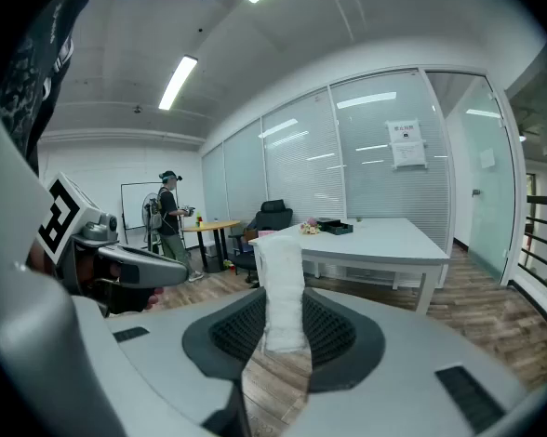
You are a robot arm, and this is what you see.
(1) How much distance separates the camera from the small white roll located at (284, 290)? [m] No need to be exact.
Solution: It's 0.1 metres away.
(2) The point at (182, 122) is less than 2 metres from camera, true?
Solution: No.
(3) Depth estimate for the point at (393, 253), please. [m] No need to be exact.
Solution: I'd say 0.4 metres.
(4) Let me know whether the point at (270, 114) is farther from the camera than 1 metre.
Solution: Yes.
